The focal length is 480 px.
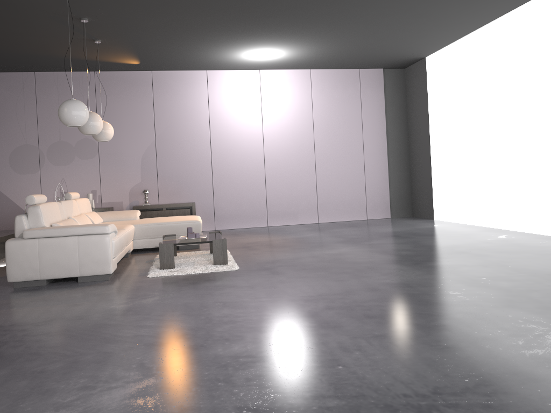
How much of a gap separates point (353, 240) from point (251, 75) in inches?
161

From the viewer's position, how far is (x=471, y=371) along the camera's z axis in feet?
6.78

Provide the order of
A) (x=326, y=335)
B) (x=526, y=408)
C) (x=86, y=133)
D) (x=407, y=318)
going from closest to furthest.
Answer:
1. (x=526, y=408)
2. (x=326, y=335)
3. (x=407, y=318)
4. (x=86, y=133)

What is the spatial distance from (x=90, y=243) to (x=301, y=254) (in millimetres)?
2319

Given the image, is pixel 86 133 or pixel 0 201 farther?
pixel 0 201

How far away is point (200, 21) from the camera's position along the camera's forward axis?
6.24 metres

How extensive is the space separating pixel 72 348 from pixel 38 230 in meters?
2.16

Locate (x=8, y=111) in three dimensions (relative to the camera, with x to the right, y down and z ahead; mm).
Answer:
(-4648, -1243, 8291)

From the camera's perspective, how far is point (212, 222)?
8.91 metres

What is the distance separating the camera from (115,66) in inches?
326

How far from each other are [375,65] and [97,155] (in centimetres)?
547

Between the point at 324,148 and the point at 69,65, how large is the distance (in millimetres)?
4794

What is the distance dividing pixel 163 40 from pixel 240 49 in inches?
50.1

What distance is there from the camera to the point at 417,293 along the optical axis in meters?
3.44

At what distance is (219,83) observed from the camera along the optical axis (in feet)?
29.4

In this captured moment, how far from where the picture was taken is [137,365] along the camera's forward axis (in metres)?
2.33

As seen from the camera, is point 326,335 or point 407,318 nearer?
point 326,335

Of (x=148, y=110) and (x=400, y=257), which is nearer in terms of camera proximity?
(x=400, y=257)

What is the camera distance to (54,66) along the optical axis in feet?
26.5

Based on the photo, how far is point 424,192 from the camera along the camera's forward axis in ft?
29.9

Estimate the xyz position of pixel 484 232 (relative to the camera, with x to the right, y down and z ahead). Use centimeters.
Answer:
(292, 69, 668)

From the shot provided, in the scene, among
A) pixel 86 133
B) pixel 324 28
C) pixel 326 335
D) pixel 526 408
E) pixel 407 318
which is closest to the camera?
pixel 526 408

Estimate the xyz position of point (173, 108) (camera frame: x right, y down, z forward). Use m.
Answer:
(-1.88, -1.38, 8.80)
